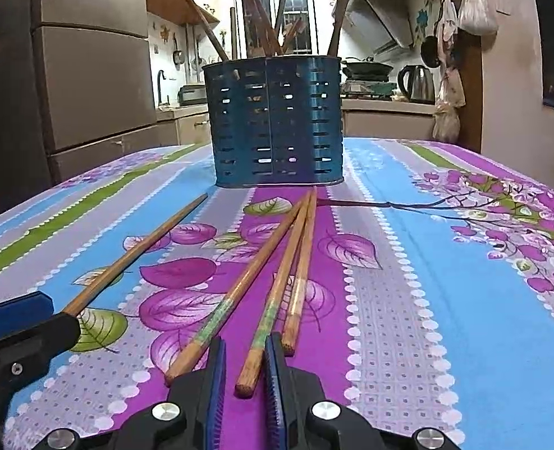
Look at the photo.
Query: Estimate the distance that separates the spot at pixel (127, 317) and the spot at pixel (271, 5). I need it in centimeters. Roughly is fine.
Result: 374
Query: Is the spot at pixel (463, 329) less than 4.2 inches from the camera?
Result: Nope.
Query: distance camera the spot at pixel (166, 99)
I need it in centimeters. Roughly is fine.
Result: 262
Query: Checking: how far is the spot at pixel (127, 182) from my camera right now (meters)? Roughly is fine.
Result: 0.45
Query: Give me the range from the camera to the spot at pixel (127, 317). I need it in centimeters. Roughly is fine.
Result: 16
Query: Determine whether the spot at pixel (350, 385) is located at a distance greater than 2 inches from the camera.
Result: Yep.
